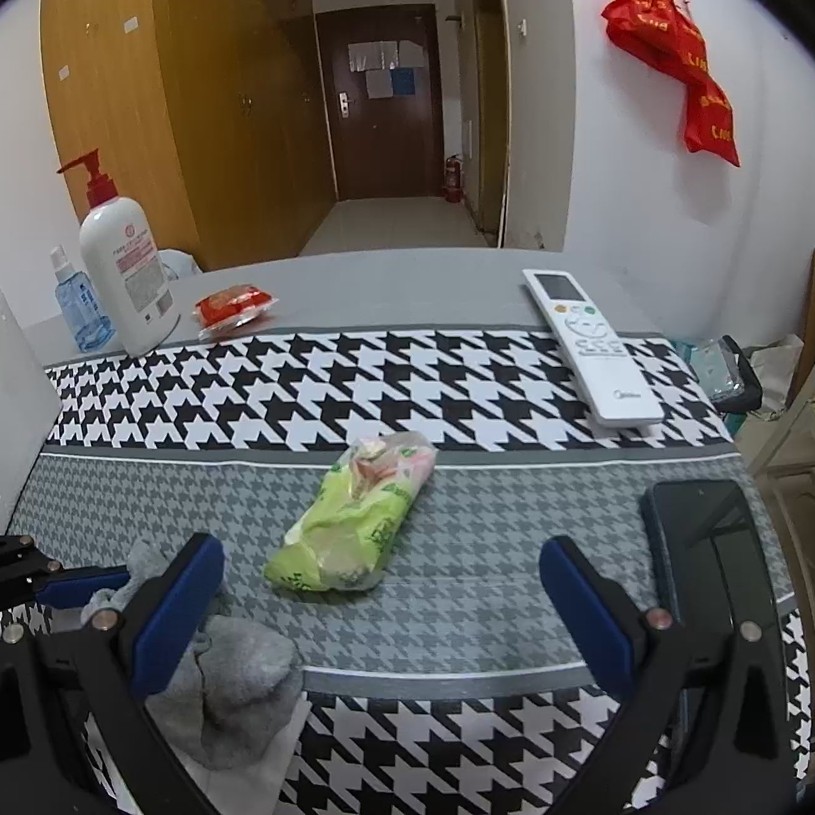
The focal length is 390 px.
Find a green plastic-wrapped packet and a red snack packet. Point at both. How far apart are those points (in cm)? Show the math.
Green plastic-wrapped packet: at (354, 526), depth ≈ 13.9 cm
Red snack packet: at (232, 308), depth ≈ 29.1 cm
Offset in the image plane ≈ 17.6 cm
Depth offset = 29.1 − 13.9 = 15.2 cm
Distance = √(offset in the image plane² + depth offset²) = √(17.6² + 15.2²) = 23.3 cm
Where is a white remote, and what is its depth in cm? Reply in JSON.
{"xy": [590, 345], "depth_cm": 22.7}
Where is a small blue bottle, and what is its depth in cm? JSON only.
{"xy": [79, 308], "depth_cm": 30.2}
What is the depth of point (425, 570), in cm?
15.9
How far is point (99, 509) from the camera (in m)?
0.19
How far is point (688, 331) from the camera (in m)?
1.14
